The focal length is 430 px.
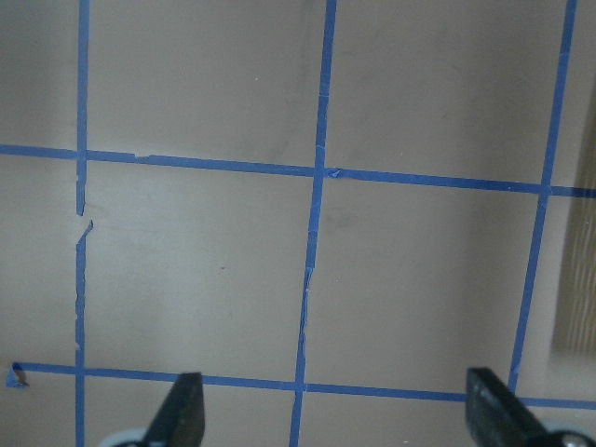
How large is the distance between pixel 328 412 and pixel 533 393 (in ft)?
0.759

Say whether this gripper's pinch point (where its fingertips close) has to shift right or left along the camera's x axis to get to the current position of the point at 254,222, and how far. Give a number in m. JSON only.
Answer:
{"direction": "left", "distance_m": 0.059}

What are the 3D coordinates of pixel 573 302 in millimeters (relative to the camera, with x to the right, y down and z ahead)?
(298, 84, 468)

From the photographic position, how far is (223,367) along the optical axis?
1.569 feet

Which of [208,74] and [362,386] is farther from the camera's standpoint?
[362,386]

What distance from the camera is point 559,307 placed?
18.46 inches

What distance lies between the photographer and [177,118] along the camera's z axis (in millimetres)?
438

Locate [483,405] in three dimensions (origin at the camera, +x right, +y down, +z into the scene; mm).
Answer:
(56, 55, 131)

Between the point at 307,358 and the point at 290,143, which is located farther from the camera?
the point at 307,358

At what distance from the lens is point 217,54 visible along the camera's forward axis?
429 mm

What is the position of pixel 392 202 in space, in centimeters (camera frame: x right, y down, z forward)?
(9.7, -2.3, 45.1)

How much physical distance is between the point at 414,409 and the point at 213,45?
0.446 meters

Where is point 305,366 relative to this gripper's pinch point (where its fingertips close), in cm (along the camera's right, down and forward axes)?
(-0.5, 9.9, 31.8)

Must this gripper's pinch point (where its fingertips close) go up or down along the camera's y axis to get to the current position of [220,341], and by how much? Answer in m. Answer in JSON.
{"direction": "down", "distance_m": 0.070}

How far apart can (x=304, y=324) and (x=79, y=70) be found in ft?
1.143

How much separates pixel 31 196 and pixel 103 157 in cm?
8.8

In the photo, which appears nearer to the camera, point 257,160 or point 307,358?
point 257,160

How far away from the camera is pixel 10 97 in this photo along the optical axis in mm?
435

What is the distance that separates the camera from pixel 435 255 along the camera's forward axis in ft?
1.509

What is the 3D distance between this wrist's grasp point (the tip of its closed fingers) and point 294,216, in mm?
301

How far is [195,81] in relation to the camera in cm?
43.2

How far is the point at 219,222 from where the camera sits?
1.489 feet

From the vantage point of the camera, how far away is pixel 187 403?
0.414 feet

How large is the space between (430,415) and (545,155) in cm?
30.9

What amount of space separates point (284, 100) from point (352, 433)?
0.375 metres
